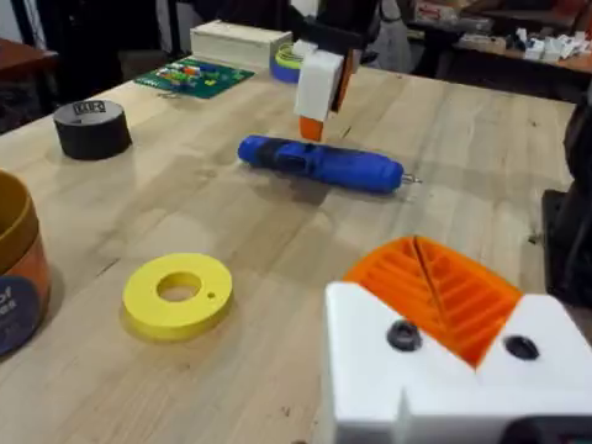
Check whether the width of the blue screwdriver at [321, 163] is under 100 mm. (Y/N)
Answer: Y
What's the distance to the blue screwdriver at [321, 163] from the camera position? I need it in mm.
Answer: Somewhere near 532 mm.
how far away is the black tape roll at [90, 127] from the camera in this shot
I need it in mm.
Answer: It's roughly 554 mm from the lens.
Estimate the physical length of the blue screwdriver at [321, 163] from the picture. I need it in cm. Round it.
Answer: I'd put the blue screwdriver at [321, 163] at 23 cm.
